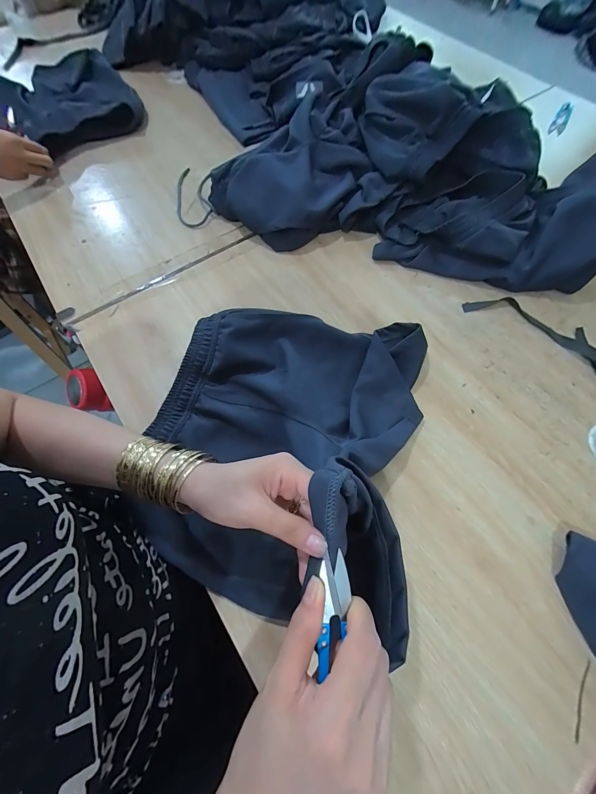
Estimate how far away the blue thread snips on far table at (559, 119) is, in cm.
67.5
